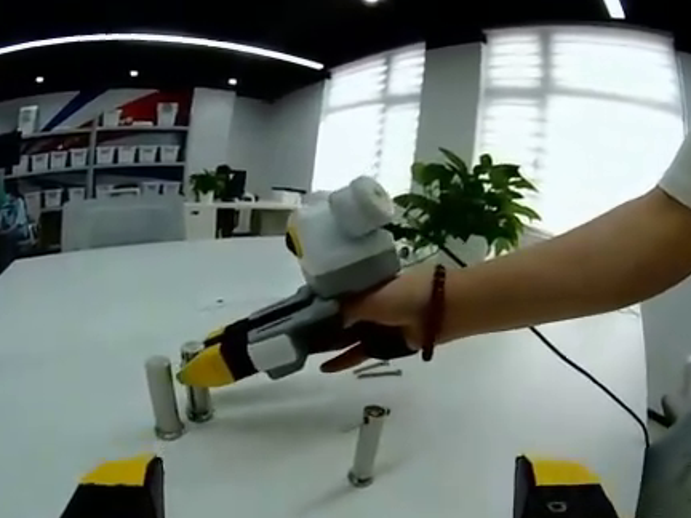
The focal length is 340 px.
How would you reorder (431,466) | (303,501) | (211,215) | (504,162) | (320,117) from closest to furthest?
(303,501) → (431,466) → (504,162) → (211,215) → (320,117)

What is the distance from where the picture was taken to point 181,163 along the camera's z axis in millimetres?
4678

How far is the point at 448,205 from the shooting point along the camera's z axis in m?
0.861

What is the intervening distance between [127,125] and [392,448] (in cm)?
553.3

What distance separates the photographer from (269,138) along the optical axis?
5.480 meters

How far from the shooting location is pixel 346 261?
221 millimetres

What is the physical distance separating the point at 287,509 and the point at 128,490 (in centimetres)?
14.1

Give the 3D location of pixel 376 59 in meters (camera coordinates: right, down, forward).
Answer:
(0.391, -2.448, 3.609)

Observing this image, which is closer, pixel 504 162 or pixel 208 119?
pixel 504 162

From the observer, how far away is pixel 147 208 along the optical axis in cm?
96.7

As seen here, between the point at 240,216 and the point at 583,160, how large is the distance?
3.955 metres

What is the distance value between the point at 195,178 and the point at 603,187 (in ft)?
11.902

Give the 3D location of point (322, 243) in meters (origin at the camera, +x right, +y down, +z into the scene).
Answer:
(-0.015, -0.010, 0.223)

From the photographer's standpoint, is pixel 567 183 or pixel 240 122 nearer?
pixel 567 183

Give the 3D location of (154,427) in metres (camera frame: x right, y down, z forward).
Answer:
(-0.153, 0.129, 0.213)

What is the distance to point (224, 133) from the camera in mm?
5043

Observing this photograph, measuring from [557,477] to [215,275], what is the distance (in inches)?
26.37

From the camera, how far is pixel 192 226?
8.899 feet

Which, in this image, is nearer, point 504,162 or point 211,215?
point 504,162

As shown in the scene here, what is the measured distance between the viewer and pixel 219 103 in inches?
194.09

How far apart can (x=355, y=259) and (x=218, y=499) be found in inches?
7.17

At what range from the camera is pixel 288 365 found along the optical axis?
233 millimetres

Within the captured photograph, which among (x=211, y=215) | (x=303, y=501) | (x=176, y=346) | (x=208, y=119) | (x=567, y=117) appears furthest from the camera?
(x=208, y=119)
